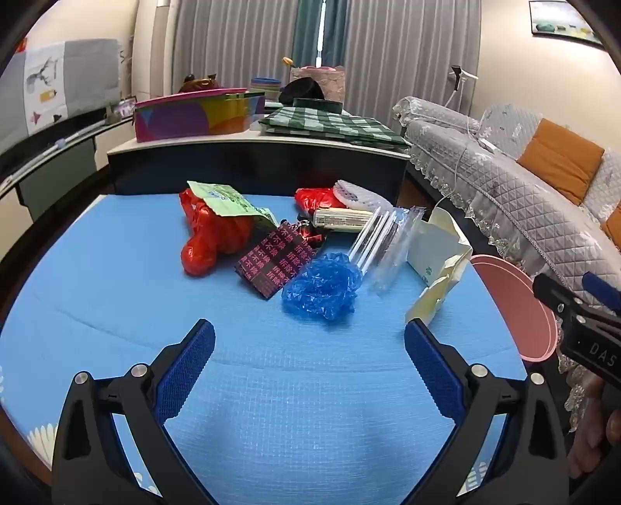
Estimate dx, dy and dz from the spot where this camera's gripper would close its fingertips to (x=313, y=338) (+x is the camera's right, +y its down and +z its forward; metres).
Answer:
(0.002, 0.040, 0.071)

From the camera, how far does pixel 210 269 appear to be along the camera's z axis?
0.253 m

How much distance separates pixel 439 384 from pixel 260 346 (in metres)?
0.154

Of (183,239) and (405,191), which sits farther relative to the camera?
(405,191)

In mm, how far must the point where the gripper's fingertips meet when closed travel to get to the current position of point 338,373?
82

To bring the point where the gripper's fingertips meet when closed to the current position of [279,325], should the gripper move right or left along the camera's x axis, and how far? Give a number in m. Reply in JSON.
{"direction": "left", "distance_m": 0.028}

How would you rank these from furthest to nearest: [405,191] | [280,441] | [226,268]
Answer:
[405,191]
[226,268]
[280,441]

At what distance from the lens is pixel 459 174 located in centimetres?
88.6

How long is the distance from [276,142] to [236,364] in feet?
1.030

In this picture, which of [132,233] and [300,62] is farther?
[300,62]

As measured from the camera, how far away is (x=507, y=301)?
387mm

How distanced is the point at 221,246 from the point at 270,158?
0.188 m

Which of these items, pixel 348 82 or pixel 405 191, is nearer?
pixel 405 191

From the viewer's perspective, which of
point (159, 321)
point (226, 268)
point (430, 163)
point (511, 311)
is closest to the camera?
point (159, 321)

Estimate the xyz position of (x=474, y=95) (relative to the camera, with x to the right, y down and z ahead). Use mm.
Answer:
(1616, -1556, 1541)

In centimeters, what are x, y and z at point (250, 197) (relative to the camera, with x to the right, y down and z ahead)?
(-10.1, -9.3, 38.6)

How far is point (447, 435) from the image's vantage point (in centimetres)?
12.9

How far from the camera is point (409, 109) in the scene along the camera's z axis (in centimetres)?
137.9

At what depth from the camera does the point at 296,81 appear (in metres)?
0.659

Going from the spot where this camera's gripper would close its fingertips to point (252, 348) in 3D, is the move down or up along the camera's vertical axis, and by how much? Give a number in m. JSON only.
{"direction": "down", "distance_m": 0.046}

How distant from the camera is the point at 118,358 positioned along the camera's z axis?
5.86 inches

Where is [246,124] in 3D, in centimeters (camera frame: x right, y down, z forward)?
(-12.1, -24.3, 39.1)

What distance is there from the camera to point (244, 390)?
0.157 metres

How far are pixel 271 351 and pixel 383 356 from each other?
0.321 feet

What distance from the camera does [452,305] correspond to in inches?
9.55

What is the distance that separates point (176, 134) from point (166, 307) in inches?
12.93

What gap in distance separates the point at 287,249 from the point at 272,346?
0.343ft
